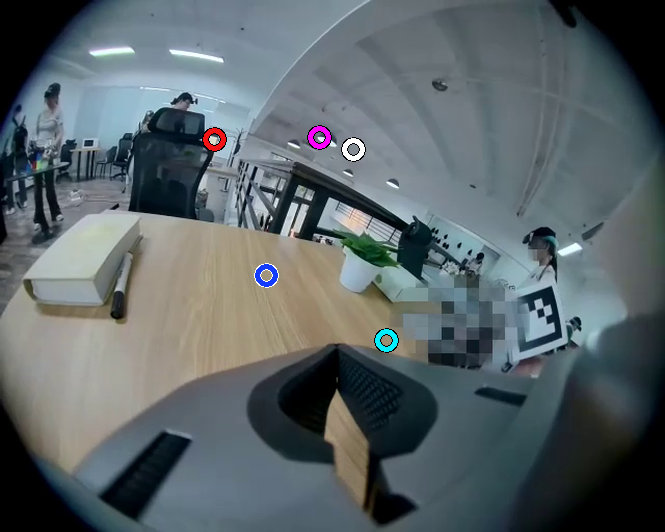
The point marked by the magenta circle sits 3.253 metres from the camera.
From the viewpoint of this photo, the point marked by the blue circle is 0.313 metres away.
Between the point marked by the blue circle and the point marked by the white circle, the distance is 7.047 metres.
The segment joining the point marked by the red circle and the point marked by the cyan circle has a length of 5.951 metres.
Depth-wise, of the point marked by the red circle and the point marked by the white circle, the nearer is the point marked by the red circle.
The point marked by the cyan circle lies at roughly 0.298 metres from the camera.
